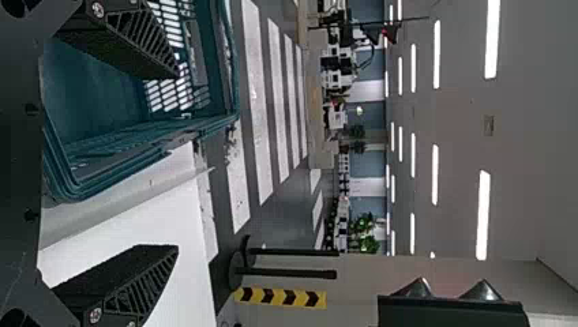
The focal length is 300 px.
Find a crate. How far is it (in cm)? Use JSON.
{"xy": [122, 119], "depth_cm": 42.2}
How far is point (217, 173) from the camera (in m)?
2.33
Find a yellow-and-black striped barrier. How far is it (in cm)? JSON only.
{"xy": [250, 296], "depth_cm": 250.6}
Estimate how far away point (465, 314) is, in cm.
150.4
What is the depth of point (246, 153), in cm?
292.4
